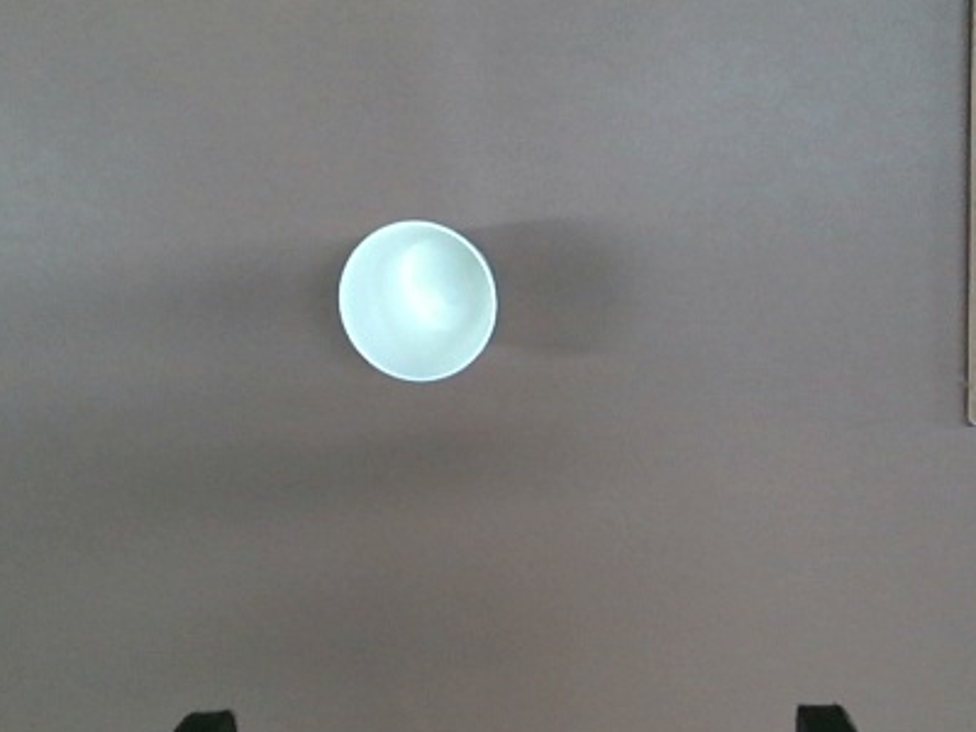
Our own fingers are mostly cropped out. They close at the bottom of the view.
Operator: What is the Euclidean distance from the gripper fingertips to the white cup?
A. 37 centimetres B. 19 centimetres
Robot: A.
